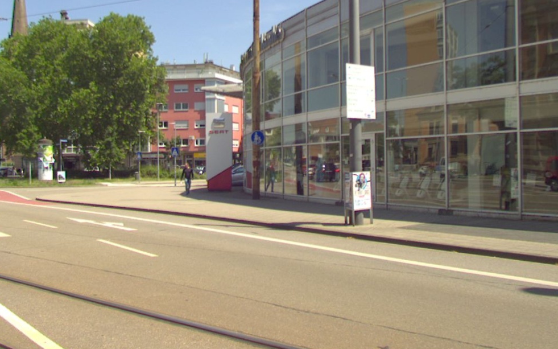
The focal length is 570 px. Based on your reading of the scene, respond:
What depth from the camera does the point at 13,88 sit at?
6352 cm

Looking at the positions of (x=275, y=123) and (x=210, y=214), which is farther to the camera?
(x=275, y=123)

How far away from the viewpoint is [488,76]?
16.8 metres

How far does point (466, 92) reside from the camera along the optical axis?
1534 centimetres

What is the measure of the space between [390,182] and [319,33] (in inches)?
271

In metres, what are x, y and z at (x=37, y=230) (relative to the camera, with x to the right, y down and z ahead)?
(-5.69, 1.30, 12.93)

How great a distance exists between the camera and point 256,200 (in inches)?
888

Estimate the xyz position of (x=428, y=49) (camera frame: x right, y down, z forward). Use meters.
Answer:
(5.93, -4.93, 23.45)

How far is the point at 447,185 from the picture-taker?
16929mm

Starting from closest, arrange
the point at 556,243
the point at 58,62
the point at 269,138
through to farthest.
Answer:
the point at 556,243 < the point at 269,138 < the point at 58,62

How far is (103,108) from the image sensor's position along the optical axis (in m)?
61.4

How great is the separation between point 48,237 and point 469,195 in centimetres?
1181

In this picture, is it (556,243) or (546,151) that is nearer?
(556,243)

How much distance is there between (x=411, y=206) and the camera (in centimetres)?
1697

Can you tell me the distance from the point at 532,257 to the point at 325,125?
13814mm

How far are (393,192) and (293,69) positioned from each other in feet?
35.9

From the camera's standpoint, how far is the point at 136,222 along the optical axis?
15757mm

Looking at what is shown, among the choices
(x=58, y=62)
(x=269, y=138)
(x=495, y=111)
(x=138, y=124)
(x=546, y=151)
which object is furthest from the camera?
(x=138, y=124)

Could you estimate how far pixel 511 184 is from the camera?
15.6m

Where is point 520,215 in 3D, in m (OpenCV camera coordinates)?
(5.75, 0.94, 14.36)

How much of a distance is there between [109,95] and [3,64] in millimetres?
20766

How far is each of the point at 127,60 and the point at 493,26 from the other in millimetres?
51059

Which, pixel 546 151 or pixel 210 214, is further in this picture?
pixel 546 151
